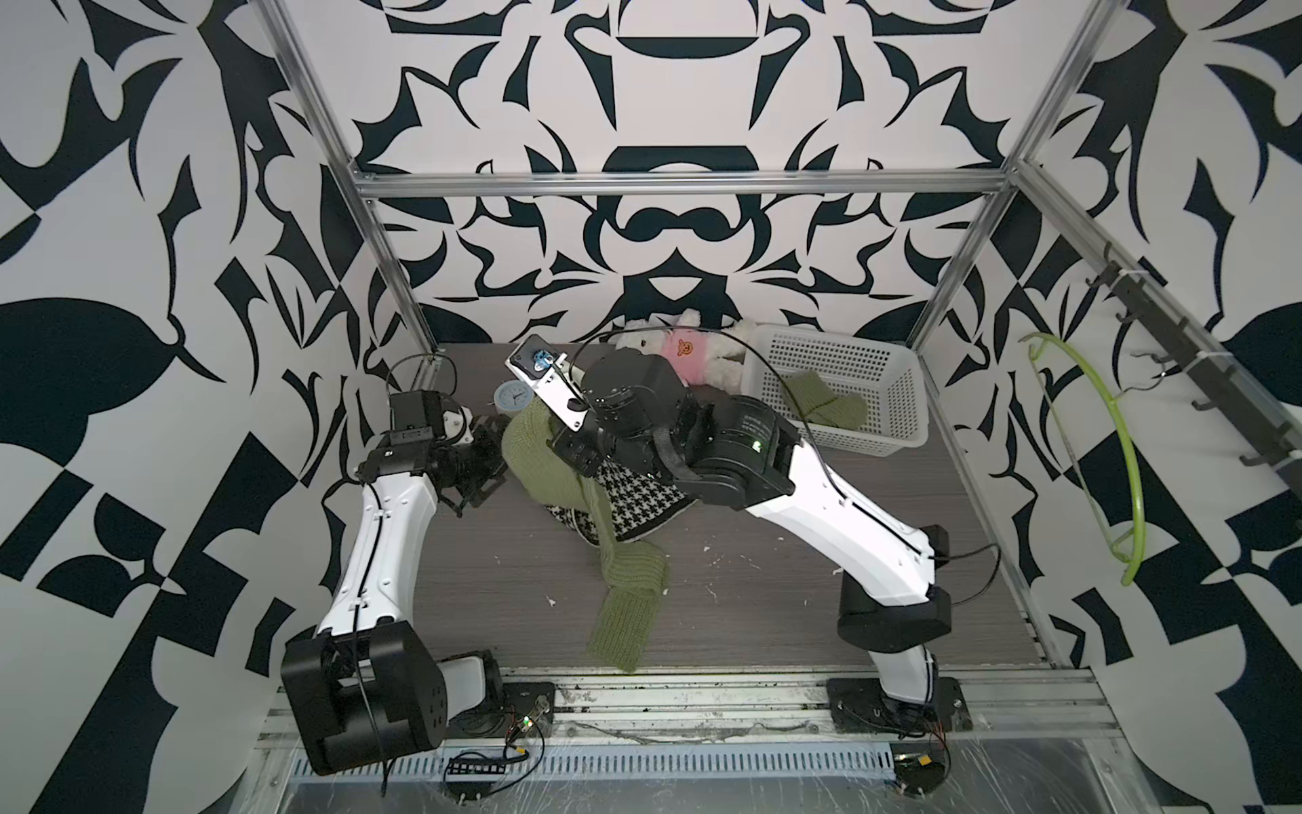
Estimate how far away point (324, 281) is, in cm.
89.5
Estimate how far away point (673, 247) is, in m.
1.075
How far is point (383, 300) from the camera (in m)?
1.077
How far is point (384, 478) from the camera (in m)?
0.543
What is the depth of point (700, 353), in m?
1.101
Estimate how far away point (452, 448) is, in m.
0.685
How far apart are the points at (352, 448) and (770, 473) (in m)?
0.871
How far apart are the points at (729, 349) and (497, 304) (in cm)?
53.5
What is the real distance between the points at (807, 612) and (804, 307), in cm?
66.4
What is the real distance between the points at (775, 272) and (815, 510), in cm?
80.2
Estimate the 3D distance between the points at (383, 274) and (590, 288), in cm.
42.8
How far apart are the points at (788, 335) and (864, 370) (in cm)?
18.3
